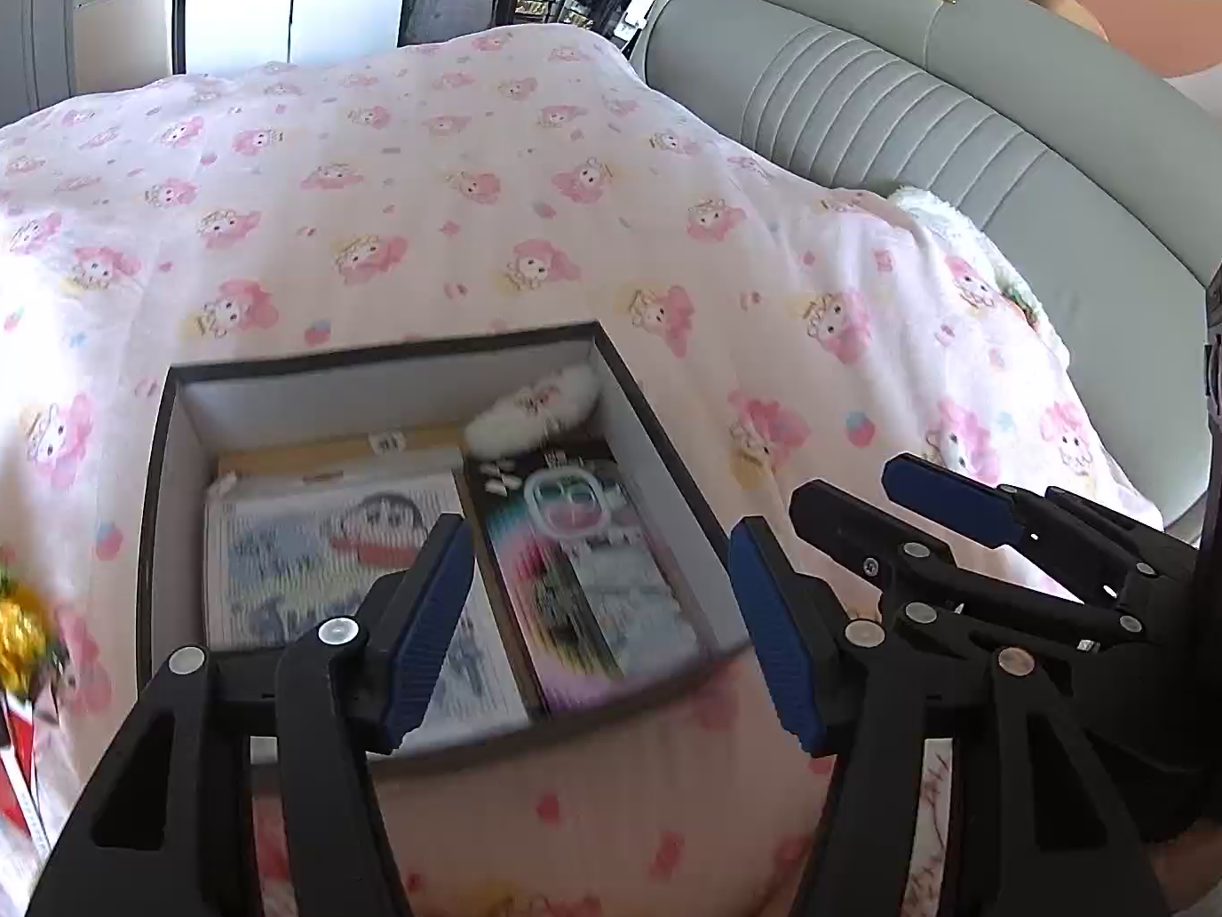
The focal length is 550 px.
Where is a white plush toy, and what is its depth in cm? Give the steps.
Location: (557, 402)
Opposite edges: (520, 390), (546, 441)
Apparent size = sqrt((546 - 520)**2 + (441 - 390)**2) = 57 px
Real size ~ 4.3 cm
Distance from the camera = focal length * real size / apparent size = 550 * 4.3 / 57 = 41.5 cm
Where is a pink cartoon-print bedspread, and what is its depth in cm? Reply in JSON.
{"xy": [493, 182], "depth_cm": 72.4}
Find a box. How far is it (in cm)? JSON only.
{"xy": [256, 394], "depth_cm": 32.0}
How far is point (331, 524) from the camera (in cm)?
32.5
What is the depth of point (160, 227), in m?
0.502
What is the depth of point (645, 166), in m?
0.758
